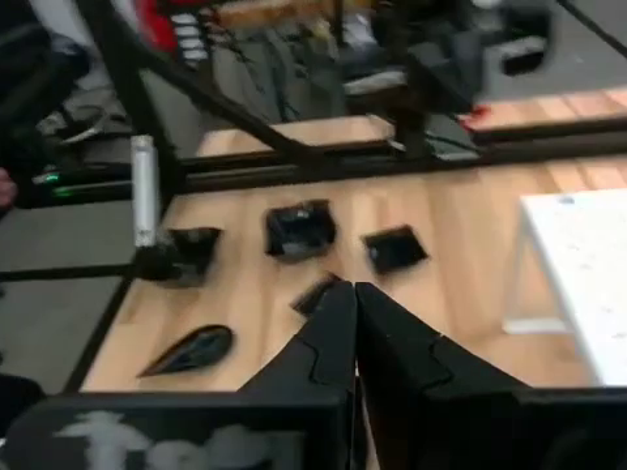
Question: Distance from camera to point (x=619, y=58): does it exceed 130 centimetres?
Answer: Yes

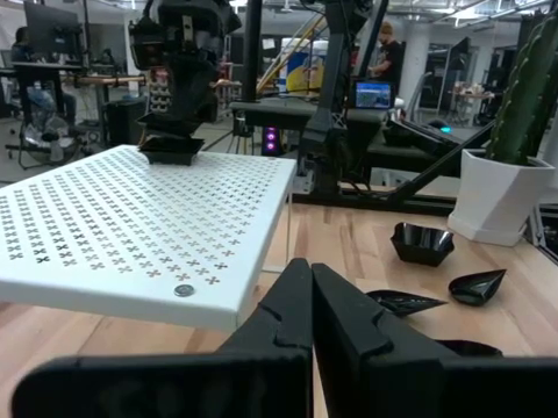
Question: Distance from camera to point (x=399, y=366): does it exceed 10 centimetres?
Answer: No

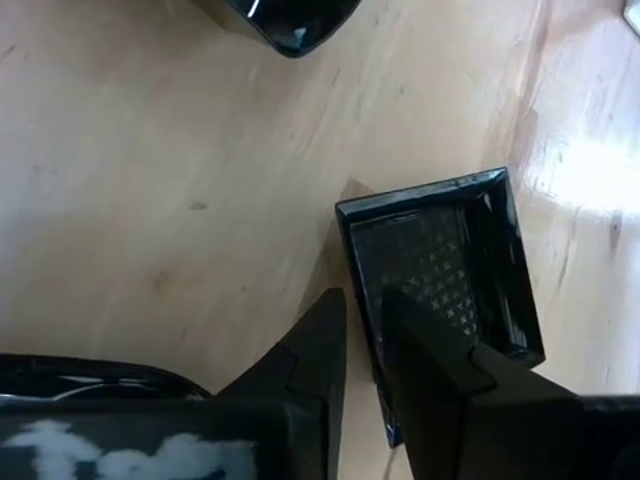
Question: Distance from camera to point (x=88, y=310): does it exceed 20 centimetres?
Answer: No

